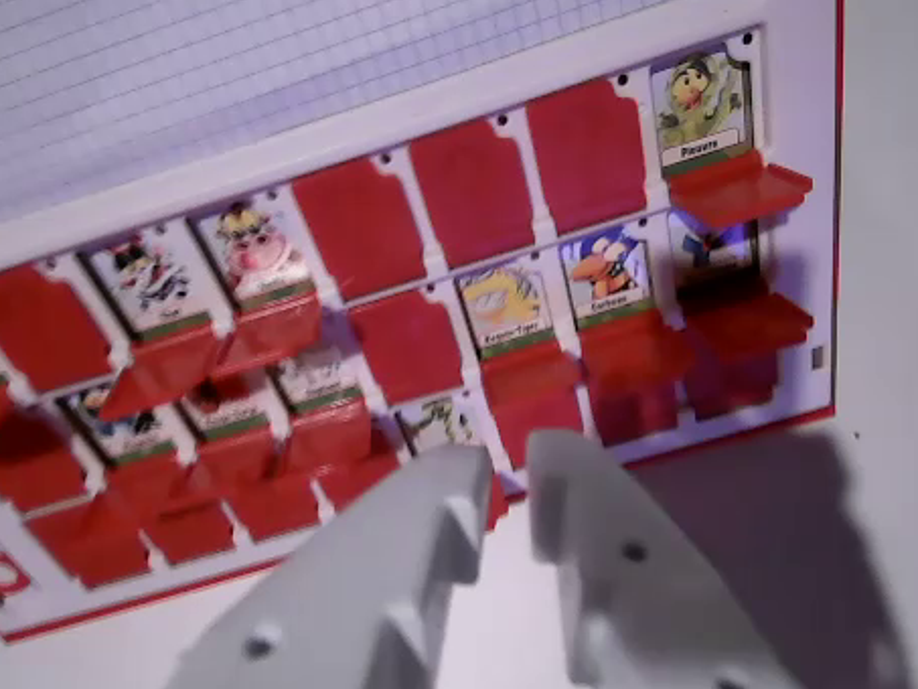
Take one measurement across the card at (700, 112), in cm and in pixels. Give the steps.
Physical size ≈ 2.4 cm
Endpoints: (657, 118), (750, 106)
Apparent size = √((750 - 657)² + (118 - 106)²) = 94 px
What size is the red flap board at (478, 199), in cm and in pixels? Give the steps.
Physical size ≈ 3.4 cm
Endpoints: (456, 128), (496, 253)
Apparent size = √((496 - 456)² + (253 - 128)²) = 131 px
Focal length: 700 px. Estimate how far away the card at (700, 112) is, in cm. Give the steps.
Distance from the camera = focal length × physical size / apparent size = 700 × 2.4 / 94 = 17.9 cm
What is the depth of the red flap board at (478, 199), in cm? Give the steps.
Distance from the camera = focal length × physical size / apparent size = 700 × 3.4 / 131 = 18.2 cm
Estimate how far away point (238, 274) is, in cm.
19.6
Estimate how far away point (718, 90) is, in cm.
18.0
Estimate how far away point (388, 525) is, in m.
0.082
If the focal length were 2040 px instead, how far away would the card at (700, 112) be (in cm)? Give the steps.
Distance from the camera = focal length × physical size / apparent size = 2040 × 2.4 / 94 = 52.1 cm
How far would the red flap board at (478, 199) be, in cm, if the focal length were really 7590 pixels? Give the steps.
Distance from the camera = focal length × physical size / apparent size = 7590 × 3.4 / 131 = 197.0 cm
